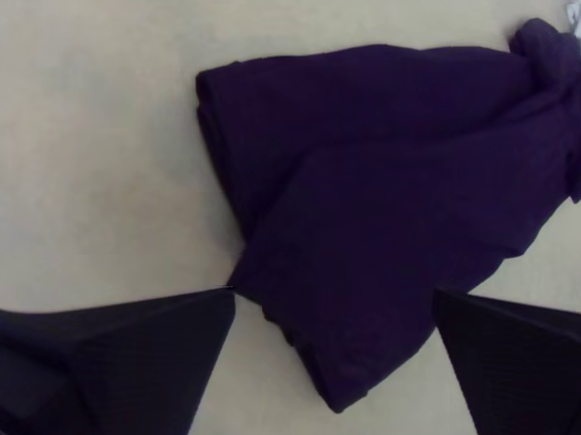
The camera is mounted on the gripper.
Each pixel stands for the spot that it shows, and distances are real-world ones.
Please estimate how far the spot at (402,409) lies from the spot at (295,274).

about 17.6 centimeters

Tell me the distance between the camera and the spot at (402,409).

about 24.7 centimeters

I'm trying to figure out if the spot at (550,430) or the spot at (295,274) is closer to the camera. Which?

the spot at (550,430)

If I'm looking through this camera, how far away is the spot at (351,5)?

about 21.2 centimeters

Find the difference in distance from the camera, the spot at (578,285) versus the spot at (479,264).

about 16.6 centimeters

From where this photo was taken, how far away is the spot at (332,62)?

about 19.7 centimeters

